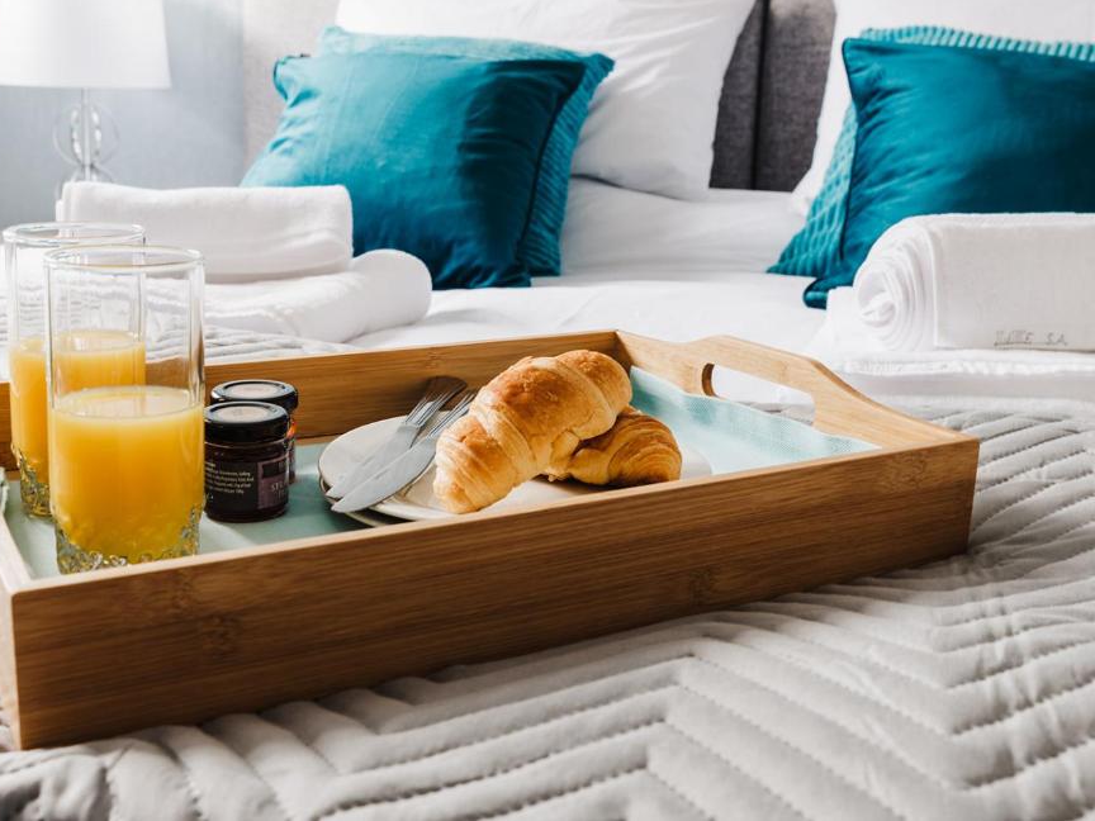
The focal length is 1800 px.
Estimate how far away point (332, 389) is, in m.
1.11
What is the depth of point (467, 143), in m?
1.88
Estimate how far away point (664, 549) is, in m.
0.86
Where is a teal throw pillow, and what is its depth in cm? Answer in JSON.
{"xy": [423, 151], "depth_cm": 188.0}
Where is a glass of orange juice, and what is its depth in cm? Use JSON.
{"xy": [126, 403], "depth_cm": 86.5}
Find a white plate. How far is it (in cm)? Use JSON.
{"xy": [426, 496], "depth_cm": 97.8}
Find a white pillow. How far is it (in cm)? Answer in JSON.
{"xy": [617, 27], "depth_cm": 212.4}
